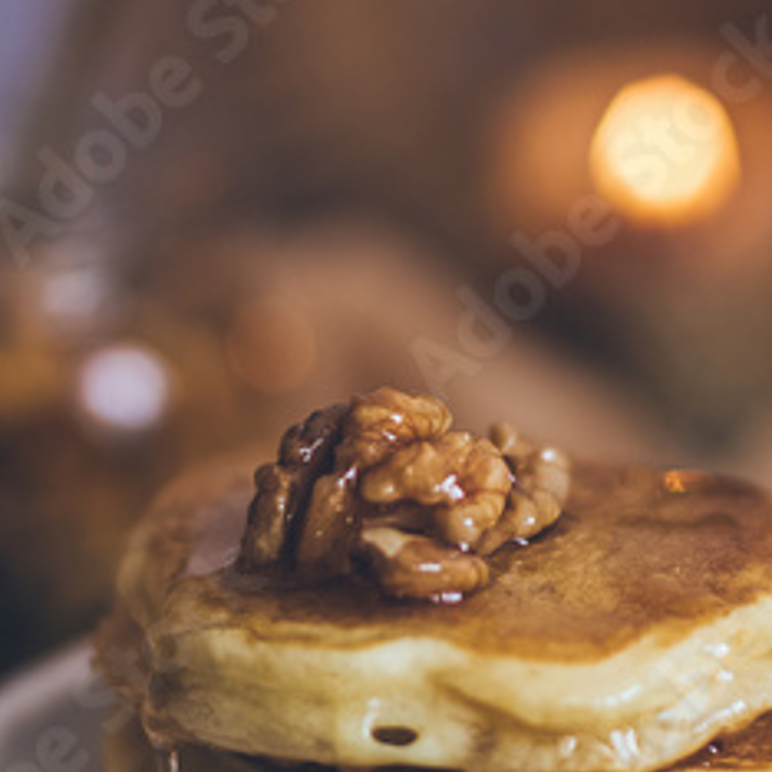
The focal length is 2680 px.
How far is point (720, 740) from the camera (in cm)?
28.8
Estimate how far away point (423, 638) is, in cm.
27.3
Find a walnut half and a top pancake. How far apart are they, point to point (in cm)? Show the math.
Walnut half: at (400, 496), depth ~ 29.0 cm
Top pancake: at (499, 654), depth ~ 27.1 cm
Offset across the image ~ 1.9 cm
Depth offset = 29.0 - 27.1 = 1.9 cm
Total distance = sqrt(offset across the image**2 + depth offset**2) = sqrt(1.9**2 + 1.9**2) = 2.7 cm
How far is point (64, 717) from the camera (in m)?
0.363
